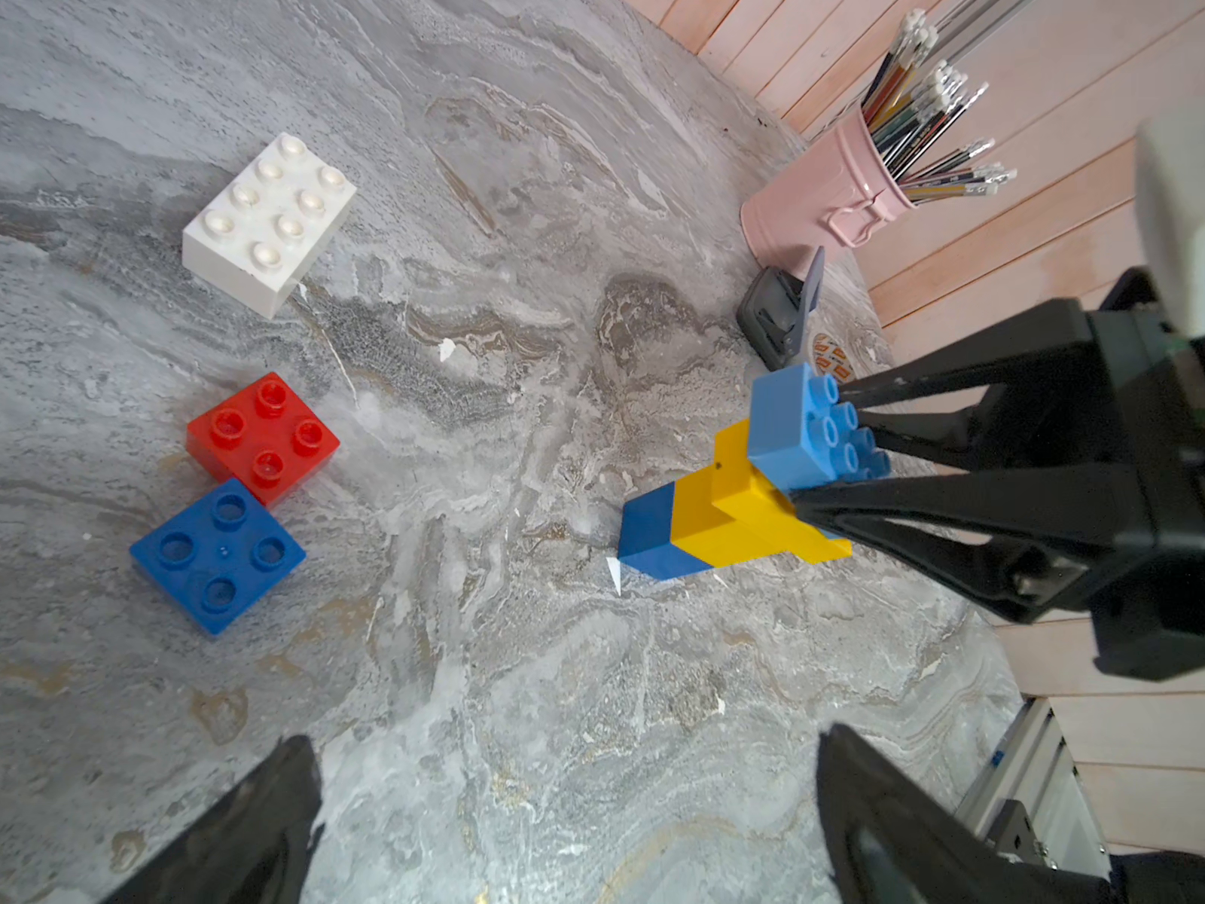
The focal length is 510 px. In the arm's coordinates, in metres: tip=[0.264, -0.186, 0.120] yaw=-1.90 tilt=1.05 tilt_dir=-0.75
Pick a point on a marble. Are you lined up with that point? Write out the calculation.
Marble: pixel (563, 736)
Spot straight below the gripper: (388, 736)
Offset right in the image: about 0.073 m
Offset up in the image: about -0.001 m
Image right, in the arm's axes = (cos(yaw), sin(yaw)) = (cos(-1.90), sin(-1.90)) = (-0.323, -0.946)
Image up, in the arm's axes = (-sin(yaw), cos(yaw)) = (0.946, -0.323)
Move = offset right * image right + offset up * image up = 0.073 * (-0.323, -0.946) + (-0.001) * (0.946, -0.323) = (-0.025, -0.069) m
Goal = tip + move = (0.264, -0.186) + (-0.025, -0.069) = (0.239, -0.255) m
Length of the move = sqrt((-0.025)^2 + (-0.069)^2) = 0.073 m
Lined up (within 0.02 m)? 0.073 >= 0.02, so no
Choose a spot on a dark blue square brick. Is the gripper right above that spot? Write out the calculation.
Dark blue square brick: pixel (222, 551)
Spot straight below the gripper: (388, 736)
Offset right in the image: about -0.061 m
Offset up in the image: about 0.047 m
Image right, in the arm's axes = (cos(yaw), sin(yaw)) = (cos(-1.90), sin(-1.90)) = (-0.323, -0.946)
Image up, in the arm's axes = (-sin(yaw), cos(yaw)) = (0.946, -0.323)
Move = offset right * image right + offset up * image up = -0.061 * (-0.323, -0.946) + 0.047 * (0.946, -0.323) = (0.064, 0.043) m
Goal = tip + move = (0.264, -0.186) + (0.064, 0.043) = (0.328, -0.143) m
Length of the move = sqrt(0.064^2 + 0.043^2) = 0.077 m
Lined up (within 0.02 m)? 0.077 >= 0.02, so no
